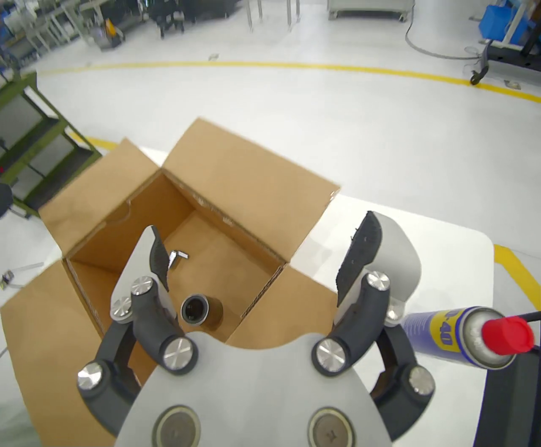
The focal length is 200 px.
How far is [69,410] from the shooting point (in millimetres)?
203

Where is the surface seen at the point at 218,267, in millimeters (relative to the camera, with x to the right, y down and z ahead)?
(-101, 109, 429)

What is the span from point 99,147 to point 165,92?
35.54 inches

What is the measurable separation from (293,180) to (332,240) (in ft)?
0.674

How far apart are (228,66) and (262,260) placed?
2.609 meters

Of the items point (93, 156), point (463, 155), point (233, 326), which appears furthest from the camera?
point (93, 156)

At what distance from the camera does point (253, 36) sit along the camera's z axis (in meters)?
2.575

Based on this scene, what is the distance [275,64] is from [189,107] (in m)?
1.037

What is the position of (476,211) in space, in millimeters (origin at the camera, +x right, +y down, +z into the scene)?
(1141, -27, 1005)

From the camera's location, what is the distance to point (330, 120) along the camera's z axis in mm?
1525

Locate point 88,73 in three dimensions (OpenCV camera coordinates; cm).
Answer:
(-267.3, -215.2, 277.8)

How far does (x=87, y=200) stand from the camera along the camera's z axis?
35.6 centimetres

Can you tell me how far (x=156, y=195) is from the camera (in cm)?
39.9

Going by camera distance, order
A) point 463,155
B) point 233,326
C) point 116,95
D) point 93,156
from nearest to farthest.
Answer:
point 233,326 → point 463,155 → point 93,156 → point 116,95

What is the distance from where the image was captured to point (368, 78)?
1.722 meters

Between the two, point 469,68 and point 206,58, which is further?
point 206,58

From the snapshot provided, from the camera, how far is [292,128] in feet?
5.078

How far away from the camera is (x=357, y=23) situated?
2357mm

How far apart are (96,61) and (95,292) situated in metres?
4.496

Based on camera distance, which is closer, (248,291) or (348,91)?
(248,291)

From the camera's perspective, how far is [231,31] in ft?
9.104

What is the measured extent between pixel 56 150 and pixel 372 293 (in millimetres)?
2293

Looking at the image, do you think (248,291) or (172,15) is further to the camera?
(172,15)
